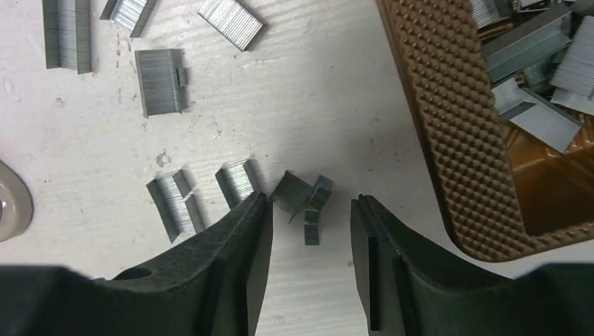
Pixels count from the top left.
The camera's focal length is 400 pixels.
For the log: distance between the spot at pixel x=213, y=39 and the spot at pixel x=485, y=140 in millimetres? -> 100
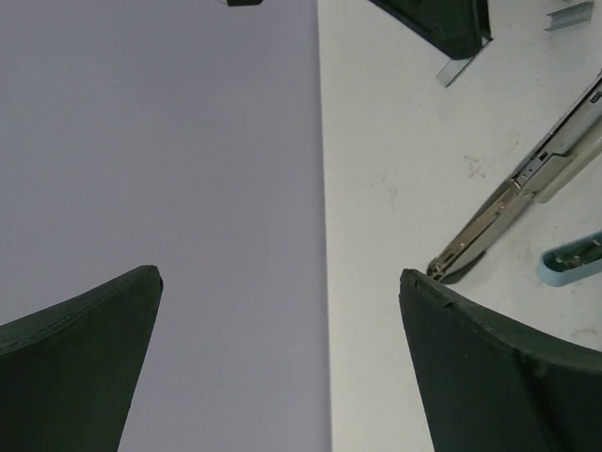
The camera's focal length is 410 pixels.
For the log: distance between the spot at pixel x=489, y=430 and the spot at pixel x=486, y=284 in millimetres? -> 359
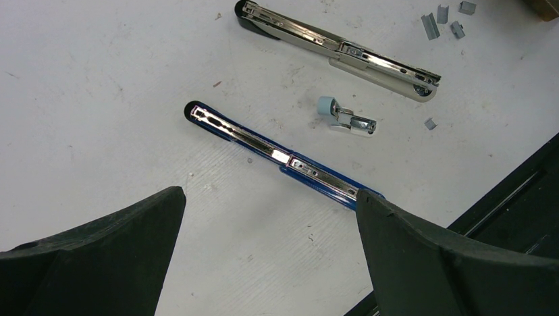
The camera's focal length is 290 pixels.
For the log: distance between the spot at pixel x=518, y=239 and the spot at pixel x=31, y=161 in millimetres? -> 661
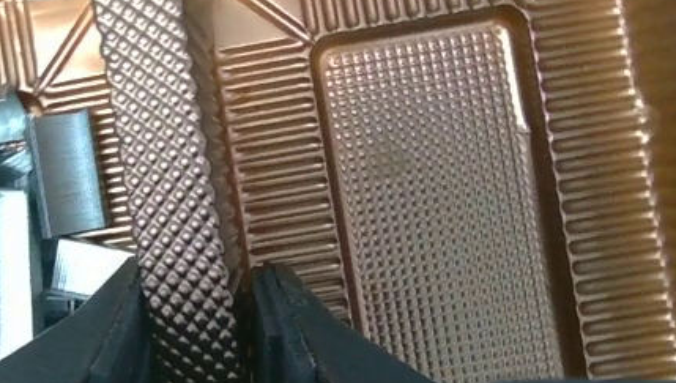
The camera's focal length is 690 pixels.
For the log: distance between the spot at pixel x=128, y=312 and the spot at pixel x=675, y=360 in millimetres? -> 133
